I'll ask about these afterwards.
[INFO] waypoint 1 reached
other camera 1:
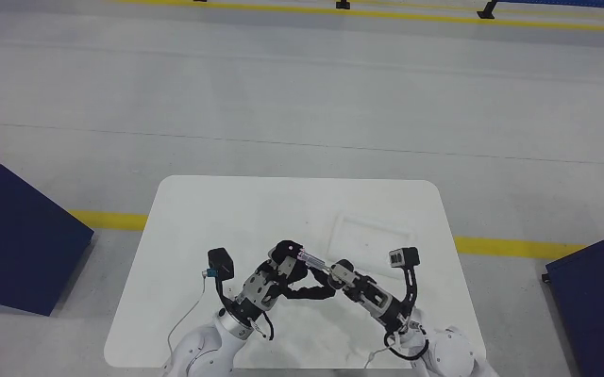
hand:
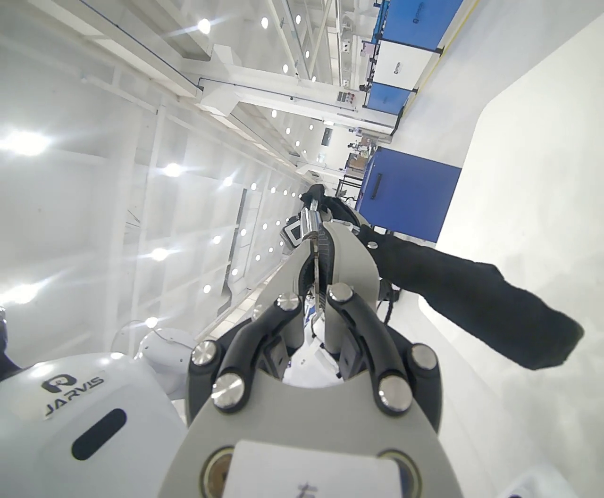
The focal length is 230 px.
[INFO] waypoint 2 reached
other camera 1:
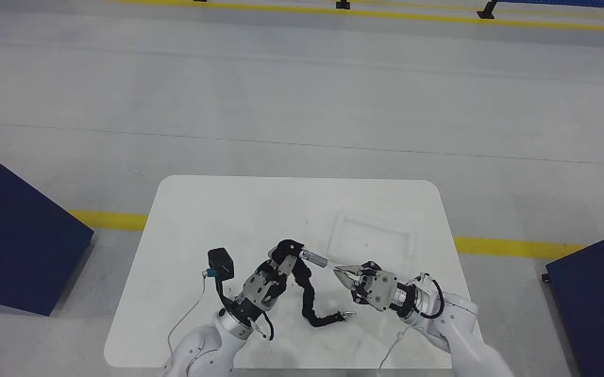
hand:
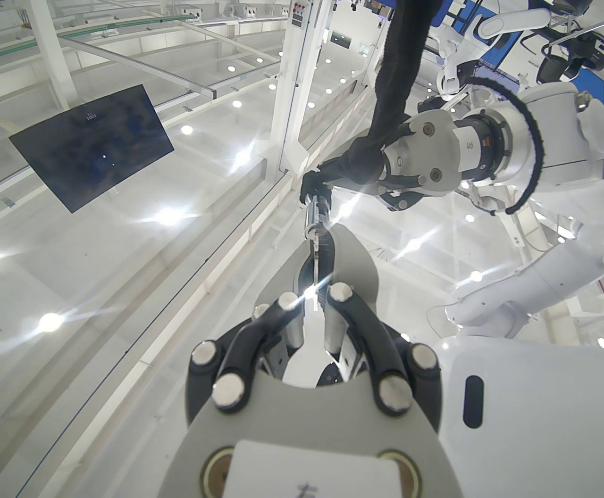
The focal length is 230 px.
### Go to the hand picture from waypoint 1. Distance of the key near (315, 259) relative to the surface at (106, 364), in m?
0.38 m

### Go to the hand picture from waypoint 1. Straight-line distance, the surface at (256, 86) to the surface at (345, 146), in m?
2.82 m

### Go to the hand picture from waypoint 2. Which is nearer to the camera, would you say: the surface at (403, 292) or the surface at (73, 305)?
the surface at (73, 305)

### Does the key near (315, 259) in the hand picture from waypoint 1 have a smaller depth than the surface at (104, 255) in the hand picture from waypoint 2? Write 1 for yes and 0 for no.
1

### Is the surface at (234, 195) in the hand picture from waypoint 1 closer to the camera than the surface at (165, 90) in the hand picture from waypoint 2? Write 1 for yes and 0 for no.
0

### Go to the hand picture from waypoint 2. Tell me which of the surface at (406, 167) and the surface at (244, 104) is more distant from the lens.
the surface at (244, 104)

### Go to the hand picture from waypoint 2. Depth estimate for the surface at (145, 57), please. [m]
3.54 m

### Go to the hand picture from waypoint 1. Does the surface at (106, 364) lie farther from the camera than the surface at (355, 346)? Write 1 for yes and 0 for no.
1

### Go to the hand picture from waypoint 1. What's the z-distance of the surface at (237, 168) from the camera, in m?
4.84 m

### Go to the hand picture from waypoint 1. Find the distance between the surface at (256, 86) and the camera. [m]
3.57 m

